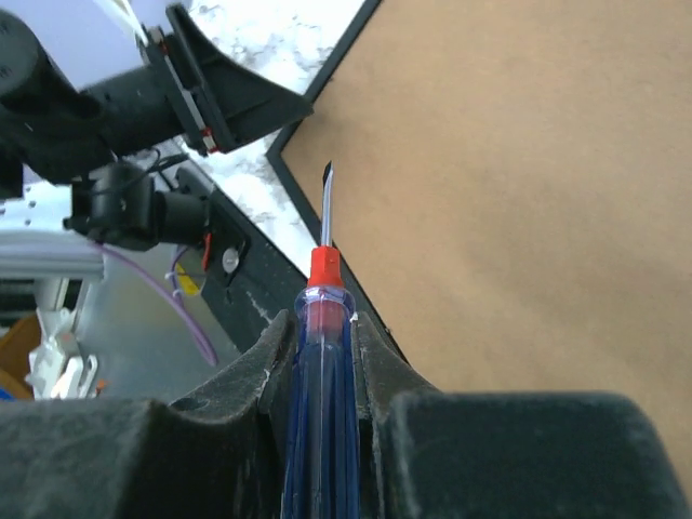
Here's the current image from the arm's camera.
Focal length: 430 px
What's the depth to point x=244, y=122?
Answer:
Roughly 0.325 m.
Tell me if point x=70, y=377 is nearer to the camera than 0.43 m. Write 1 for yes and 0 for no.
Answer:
0
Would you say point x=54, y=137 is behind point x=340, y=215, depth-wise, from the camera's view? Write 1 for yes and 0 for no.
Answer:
0
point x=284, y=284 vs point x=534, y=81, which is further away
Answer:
Point x=284, y=284 is further.
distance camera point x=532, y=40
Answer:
It's roughly 0.270 m from the lens.
